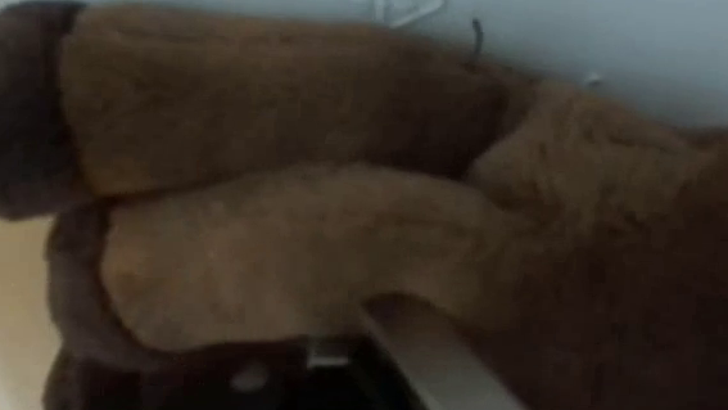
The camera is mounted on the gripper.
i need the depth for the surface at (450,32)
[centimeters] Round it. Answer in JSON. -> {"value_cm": 14}
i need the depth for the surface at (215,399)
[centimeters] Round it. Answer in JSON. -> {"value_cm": 11}
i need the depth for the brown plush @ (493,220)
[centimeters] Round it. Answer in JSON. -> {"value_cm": 12}
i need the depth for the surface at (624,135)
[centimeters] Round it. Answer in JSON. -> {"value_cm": 13}
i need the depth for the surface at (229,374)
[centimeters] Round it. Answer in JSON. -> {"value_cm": 12}
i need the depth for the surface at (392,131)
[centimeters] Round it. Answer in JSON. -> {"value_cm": 13}
